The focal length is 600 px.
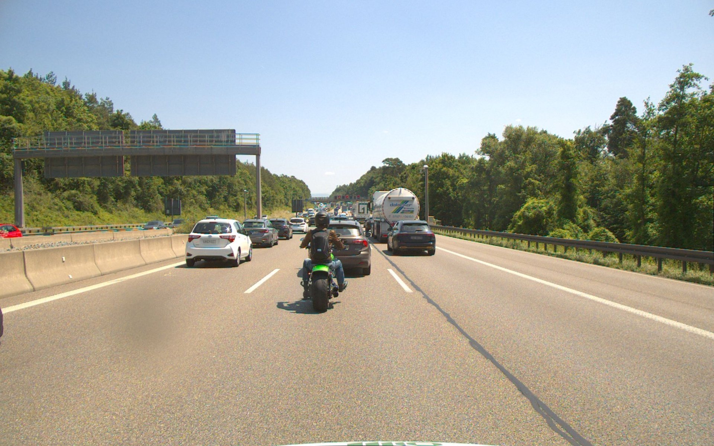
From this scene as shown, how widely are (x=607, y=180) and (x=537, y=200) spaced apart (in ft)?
33.6

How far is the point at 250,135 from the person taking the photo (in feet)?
180

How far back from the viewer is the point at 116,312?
33.2 feet

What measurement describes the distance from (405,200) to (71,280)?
83.8ft

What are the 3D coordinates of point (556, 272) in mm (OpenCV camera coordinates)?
(5752, 1506, 17827)

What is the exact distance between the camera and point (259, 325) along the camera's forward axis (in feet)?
29.3

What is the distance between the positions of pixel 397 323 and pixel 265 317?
2.06m

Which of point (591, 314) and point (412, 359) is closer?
point (412, 359)

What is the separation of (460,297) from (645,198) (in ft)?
109

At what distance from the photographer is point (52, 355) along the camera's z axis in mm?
6834

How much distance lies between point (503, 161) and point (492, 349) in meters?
71.4

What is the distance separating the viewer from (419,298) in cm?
1199

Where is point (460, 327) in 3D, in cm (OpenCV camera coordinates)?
(141, 150, 871)

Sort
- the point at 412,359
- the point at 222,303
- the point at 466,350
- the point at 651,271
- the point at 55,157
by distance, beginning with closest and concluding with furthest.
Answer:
the point at 412,359
the point at 466,350
the point at 222,303
the point at 651,271
the point at 55,157

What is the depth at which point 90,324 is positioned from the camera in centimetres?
872

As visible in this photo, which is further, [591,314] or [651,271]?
[651,271]

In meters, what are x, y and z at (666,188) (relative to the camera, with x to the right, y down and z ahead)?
(17.85, -1.72, 35.34)

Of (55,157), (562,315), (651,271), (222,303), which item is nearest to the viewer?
(562,315)

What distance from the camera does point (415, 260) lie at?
22.7 m

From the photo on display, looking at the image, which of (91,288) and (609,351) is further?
(91,288)

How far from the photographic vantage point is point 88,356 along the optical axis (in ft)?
22.4

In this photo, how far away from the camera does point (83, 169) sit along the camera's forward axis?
54.6m

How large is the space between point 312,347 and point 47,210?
71893 millimetres
